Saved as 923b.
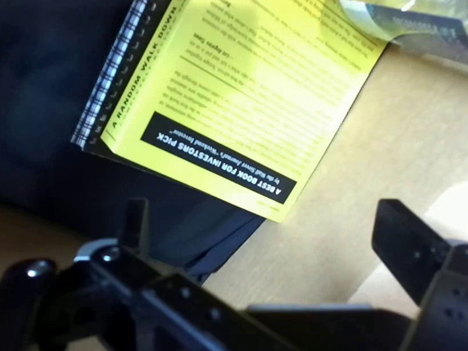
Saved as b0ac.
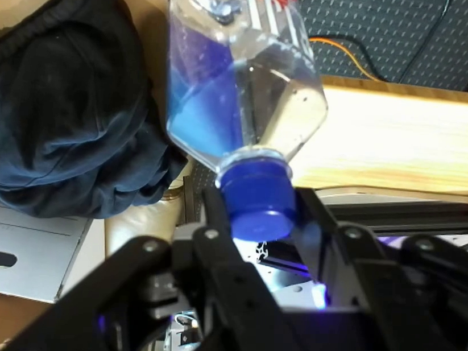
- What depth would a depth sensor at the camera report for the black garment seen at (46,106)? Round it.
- About 0.53 metres.
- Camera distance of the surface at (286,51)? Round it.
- About 0.18 metres.
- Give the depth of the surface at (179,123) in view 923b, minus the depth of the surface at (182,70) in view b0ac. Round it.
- 0.07 metres.
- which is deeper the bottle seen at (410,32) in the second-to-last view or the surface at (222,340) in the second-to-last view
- The bottle seen at (410,32) in the second-to-last view.
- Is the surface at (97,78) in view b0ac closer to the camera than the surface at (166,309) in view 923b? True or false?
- False.
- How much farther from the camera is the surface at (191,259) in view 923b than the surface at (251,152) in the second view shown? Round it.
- 0.19 metres.
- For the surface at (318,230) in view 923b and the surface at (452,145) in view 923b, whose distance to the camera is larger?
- The surface at (318,230) in view 923b.
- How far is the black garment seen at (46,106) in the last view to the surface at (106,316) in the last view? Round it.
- About 0.51 metres.
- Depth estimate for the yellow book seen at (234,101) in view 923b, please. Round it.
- About 0.28 metres.
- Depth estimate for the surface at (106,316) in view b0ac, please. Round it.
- About 0.09 metres.
